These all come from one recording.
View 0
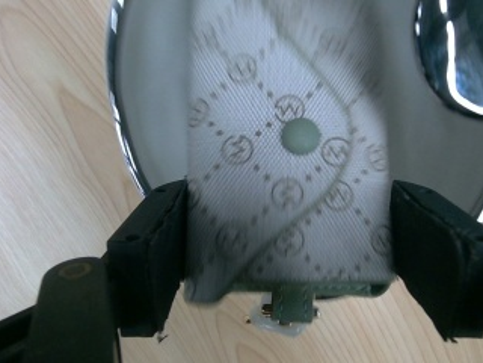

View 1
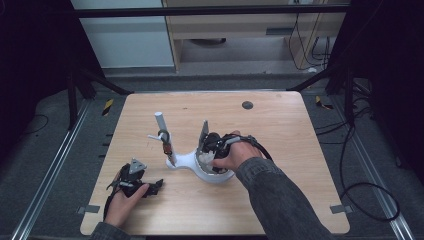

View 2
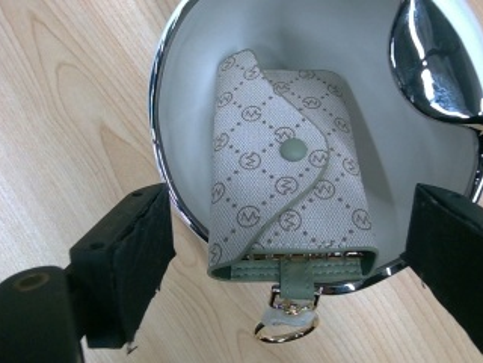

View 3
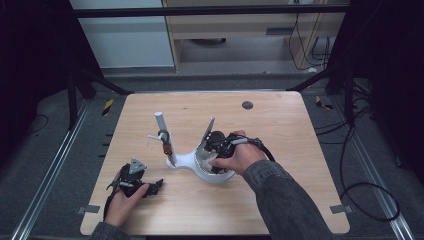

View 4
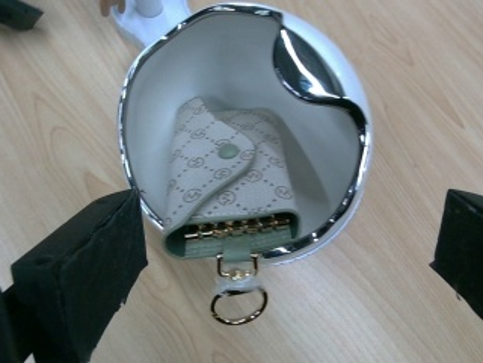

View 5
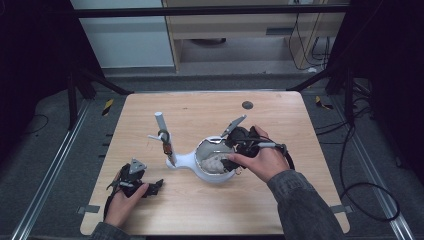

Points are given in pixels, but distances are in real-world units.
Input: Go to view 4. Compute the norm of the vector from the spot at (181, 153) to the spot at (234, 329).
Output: Roughly 12.9 centimetres.
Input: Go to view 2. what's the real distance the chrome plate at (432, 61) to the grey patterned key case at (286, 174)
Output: Roughly 6.0 centimetres.
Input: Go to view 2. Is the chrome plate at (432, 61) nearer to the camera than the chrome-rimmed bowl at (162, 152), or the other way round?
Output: The chrome plate.
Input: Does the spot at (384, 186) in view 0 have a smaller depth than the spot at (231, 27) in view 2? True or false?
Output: True.
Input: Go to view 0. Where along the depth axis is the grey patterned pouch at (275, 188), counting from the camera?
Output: Roughly 8.5 centimetres.
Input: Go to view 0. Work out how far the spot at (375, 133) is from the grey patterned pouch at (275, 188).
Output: Roughly 3.1 centimetres.
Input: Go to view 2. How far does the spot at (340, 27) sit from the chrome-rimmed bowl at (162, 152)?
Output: Roughly 9.9 centimetres.
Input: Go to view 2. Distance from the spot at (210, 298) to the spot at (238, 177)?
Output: Roughly 11.6 centimetres.
